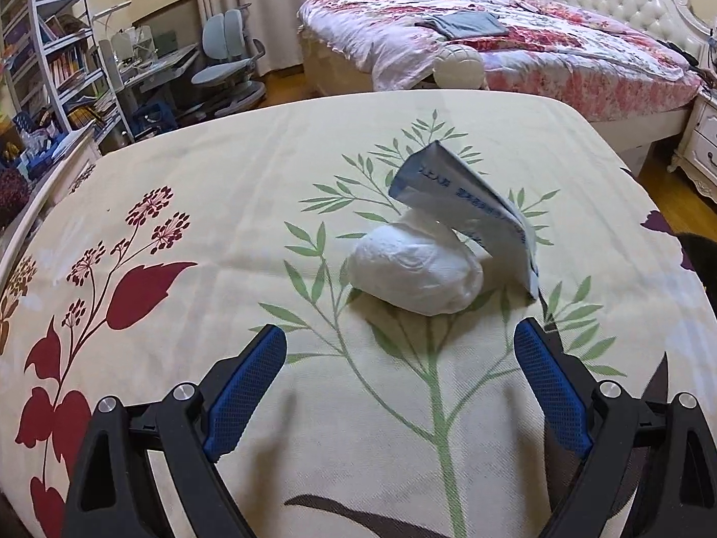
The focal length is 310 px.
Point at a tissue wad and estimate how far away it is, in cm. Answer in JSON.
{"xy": [410, 263], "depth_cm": 11.9}
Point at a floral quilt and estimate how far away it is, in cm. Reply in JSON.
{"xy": [586, 60], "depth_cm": 62.0}
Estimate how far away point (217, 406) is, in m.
0.065
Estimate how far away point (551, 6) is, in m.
1.281
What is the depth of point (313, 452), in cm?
10.2
